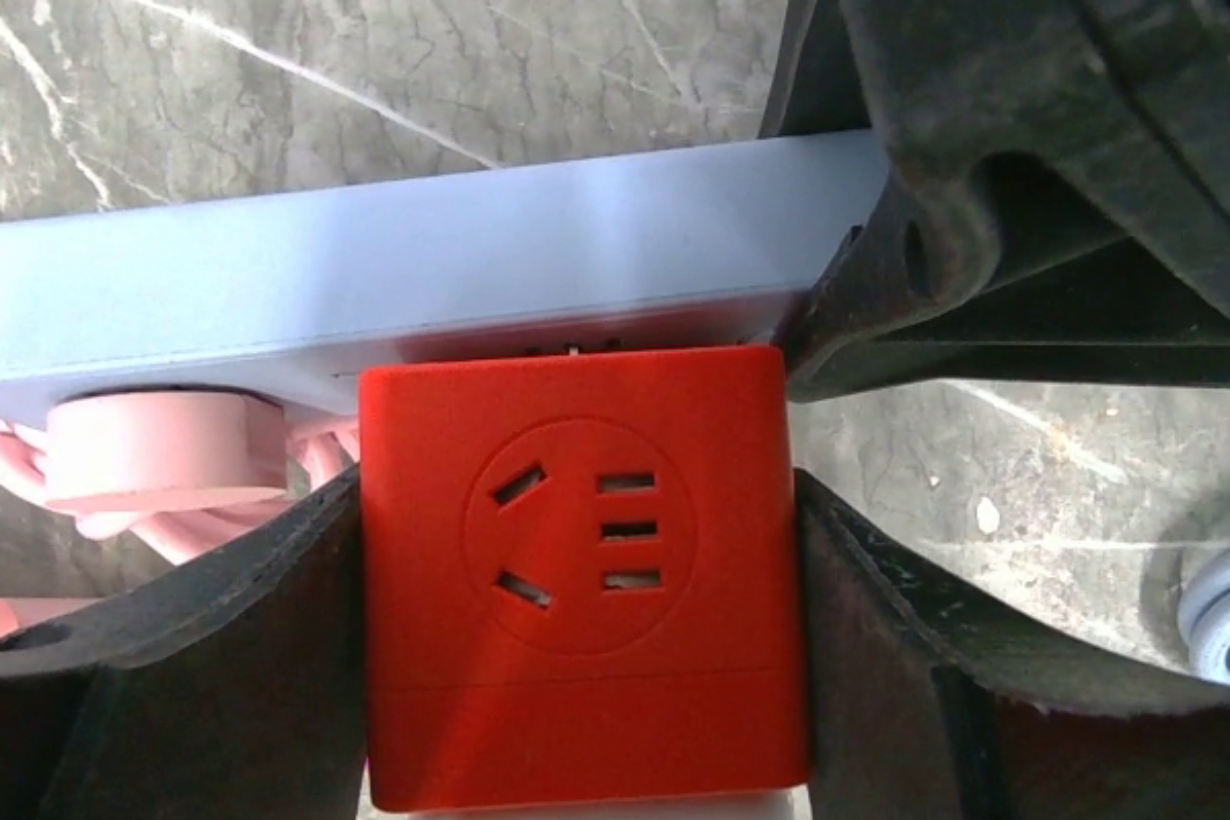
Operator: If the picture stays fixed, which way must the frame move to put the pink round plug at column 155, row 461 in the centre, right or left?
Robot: left
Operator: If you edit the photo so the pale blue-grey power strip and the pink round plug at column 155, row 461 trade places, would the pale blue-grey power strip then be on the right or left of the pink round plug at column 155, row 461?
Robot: left
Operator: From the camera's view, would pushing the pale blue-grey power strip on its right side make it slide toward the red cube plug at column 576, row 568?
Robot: no
